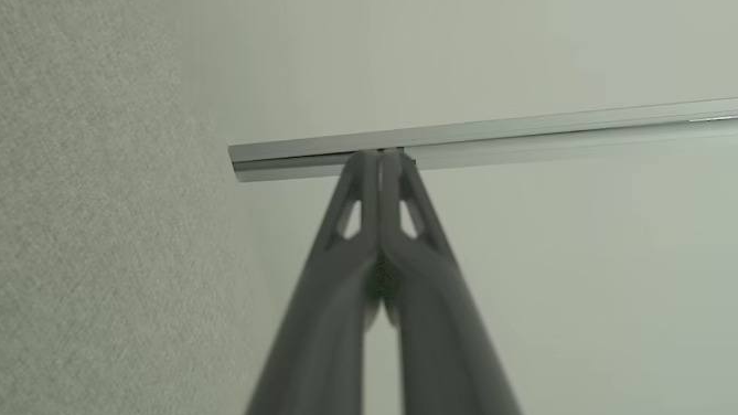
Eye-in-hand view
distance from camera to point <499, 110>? about 69.7 centimeters
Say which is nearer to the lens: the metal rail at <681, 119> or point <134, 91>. point <134, 91>
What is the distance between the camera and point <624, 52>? about 63.8 centimeters
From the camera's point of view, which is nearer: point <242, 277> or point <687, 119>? point <242, 277>
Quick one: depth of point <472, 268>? about 82.7 centimeters
